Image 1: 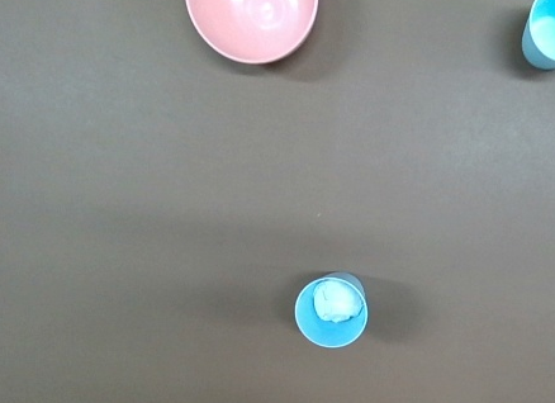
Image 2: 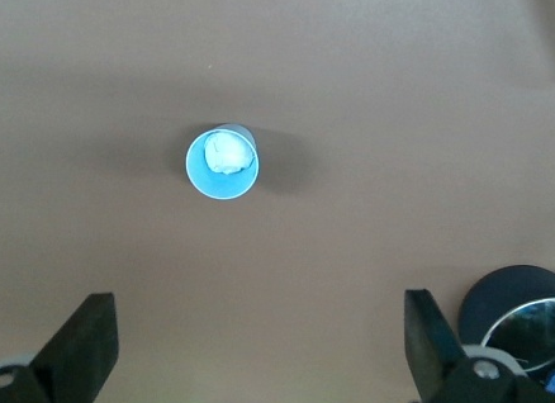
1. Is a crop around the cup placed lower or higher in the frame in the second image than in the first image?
higher
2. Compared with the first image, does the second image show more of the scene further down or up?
down
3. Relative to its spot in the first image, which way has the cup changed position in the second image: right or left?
left
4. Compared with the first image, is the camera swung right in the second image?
yes
